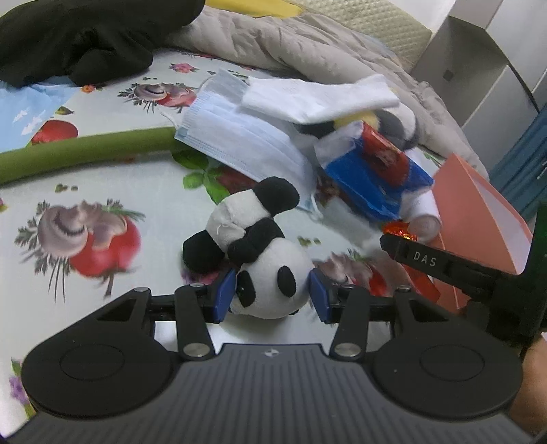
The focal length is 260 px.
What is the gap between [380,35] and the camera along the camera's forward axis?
1369mm

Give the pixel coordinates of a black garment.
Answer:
(85, 34)

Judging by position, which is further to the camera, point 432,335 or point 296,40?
point 296,40

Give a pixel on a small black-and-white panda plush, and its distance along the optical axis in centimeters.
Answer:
(239, 222), 15.3 centimeters

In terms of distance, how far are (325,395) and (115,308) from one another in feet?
0.24

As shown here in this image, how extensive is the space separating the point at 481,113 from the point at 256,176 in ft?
6.71

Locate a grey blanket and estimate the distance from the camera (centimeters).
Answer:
[307,44], 51.0 centimeters

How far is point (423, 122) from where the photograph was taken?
0.59 metres

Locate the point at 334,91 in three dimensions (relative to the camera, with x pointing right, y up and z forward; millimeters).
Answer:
(79, 158, 292)

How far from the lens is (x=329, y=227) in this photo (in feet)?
0.93

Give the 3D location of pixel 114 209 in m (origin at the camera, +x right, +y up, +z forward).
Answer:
(-0.140, 0.005, 0.196)

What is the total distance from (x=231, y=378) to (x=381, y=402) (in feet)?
0.11

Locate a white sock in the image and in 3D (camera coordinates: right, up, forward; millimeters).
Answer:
[318, 99], at (54, 139, 280)

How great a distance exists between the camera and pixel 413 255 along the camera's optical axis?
18.0cm

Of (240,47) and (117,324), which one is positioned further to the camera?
(240,47)

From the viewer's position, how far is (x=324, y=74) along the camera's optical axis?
0.52m

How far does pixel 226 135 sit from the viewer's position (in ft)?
0.79

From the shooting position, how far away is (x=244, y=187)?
0.28 meters

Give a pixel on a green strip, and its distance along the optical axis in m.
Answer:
(85,150), 0.197 m

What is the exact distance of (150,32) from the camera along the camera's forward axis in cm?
33.5

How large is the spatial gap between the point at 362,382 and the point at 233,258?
0.355 feet

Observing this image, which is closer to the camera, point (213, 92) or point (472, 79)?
point (213, 92)
